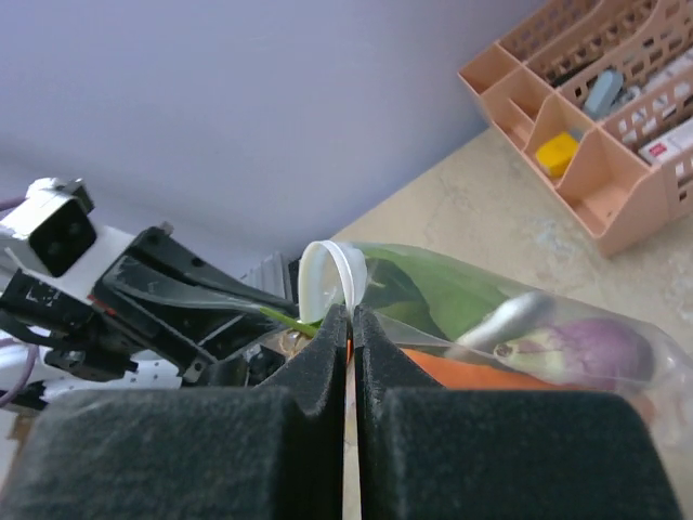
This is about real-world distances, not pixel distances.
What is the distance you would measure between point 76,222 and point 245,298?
117 millimetres

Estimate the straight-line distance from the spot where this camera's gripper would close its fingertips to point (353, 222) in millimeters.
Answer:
579

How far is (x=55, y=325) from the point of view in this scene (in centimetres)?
32.2

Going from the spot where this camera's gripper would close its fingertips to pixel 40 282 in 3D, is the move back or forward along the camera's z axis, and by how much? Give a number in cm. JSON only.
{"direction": "forward", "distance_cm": 15.9}

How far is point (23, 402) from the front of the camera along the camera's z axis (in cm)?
51.4

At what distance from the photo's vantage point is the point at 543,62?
0.536 meters

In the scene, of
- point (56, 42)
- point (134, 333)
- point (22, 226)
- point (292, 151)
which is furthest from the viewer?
point (292, 151)

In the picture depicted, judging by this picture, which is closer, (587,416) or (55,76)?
(587,416)

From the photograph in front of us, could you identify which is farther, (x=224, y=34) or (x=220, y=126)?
(x=220, y=126)

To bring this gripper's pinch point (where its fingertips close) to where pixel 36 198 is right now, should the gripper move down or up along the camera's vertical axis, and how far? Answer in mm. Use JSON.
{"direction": "up", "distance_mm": 57}

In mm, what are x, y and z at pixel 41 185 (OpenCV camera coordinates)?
(-198, -51, 266)

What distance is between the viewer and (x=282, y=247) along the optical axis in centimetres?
78.6

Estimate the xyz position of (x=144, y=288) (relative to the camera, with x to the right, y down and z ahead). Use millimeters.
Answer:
(-135, 15, 273)

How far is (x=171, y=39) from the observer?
20.33 inches

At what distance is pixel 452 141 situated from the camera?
26.89 inches

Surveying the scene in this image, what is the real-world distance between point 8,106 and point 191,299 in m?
0.481

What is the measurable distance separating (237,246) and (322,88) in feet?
1.053

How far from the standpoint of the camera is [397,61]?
1.921 feet

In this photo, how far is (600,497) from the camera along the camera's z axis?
1.16 inches

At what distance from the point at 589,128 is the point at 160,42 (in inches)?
19.85

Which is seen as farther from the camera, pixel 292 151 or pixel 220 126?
pixel 292 151

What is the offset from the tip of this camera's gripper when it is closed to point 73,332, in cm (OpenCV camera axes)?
(-22.9, 3.8, 19.5)

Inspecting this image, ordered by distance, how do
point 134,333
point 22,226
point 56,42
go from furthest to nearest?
point 56,42, point 134,333, point 22,226

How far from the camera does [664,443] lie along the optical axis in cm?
33.1

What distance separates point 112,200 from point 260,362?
34.0cm

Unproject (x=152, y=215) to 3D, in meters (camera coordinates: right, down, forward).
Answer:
(-0.328, -0.083, 0.688)

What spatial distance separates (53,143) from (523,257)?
0.637 m
